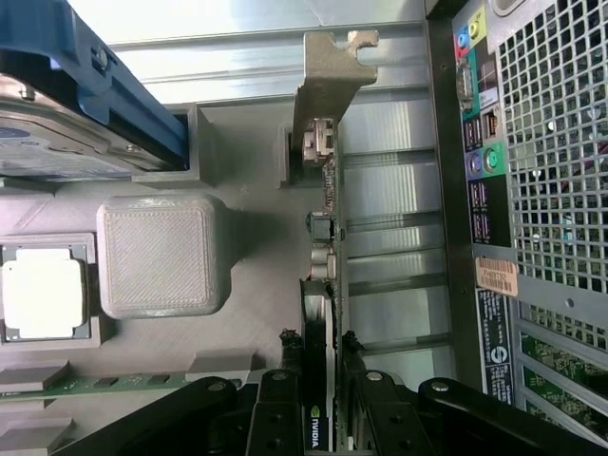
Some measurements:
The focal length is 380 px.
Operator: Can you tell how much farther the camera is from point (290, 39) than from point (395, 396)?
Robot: about 137 mm
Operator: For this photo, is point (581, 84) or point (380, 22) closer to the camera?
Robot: point (581, 84)
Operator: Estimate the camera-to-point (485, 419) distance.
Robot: about 85 mm
